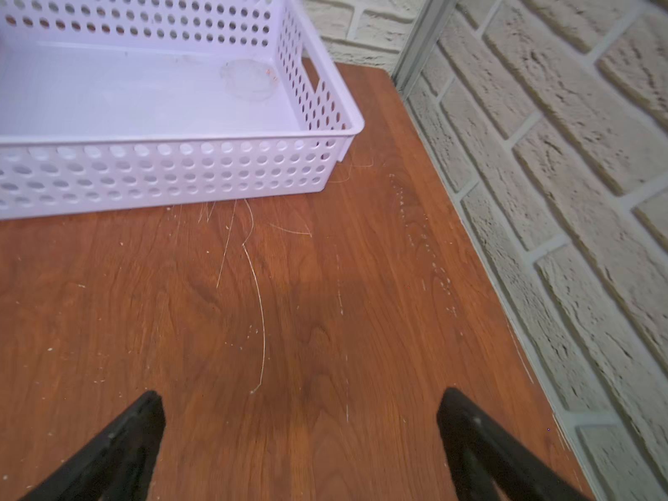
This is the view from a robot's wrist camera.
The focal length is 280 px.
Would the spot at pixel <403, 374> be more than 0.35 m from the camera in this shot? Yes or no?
no
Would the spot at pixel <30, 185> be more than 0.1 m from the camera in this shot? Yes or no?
yes
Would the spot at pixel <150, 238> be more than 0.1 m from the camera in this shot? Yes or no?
yes
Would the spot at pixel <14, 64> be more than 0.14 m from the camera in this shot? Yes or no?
yes
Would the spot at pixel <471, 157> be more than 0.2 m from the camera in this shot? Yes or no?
yes
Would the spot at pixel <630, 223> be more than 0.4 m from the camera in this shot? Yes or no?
no
